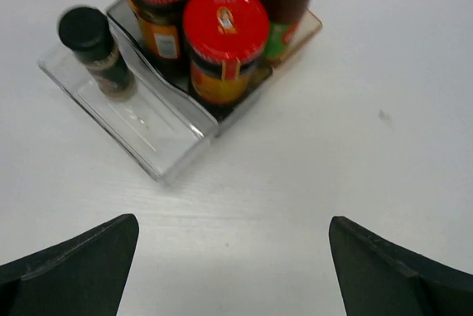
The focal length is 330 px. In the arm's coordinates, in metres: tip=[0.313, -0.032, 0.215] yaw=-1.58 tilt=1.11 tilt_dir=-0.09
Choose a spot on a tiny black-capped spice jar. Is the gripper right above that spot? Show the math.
Tiny black-capped spice jar: at (85, 33)
Spot straight below the gripper: (208, 241)
Gap right in the picture ≈ -0.110 m
Gap up in the picture ≈ 0.158 m
Picture right, in the arm's axes = (cos(yaw), sin(yaw)) = (cos(-1.58), sin(-1.58)) = (-0.009, -1.000)
Picture up, in the arm's axes = (-sin(yaw), cos(yaw)) = (1.000, -0.009)
Move = gap right · picture right + gap up · picture up = -0.110 · (-0.009, -1.000) + 0.158 · (1.000, -0.009) = (0.159, 0.109) m
New position = tip + move = (0.313, -0.032) + (0.159, 0.109) = (0.472, 0.077) m
Distance to move = √(0.159² + 0.109²) = 0.193 m
Lined up (within 0.02 m)? 0.193 ≥ 0.02, so no
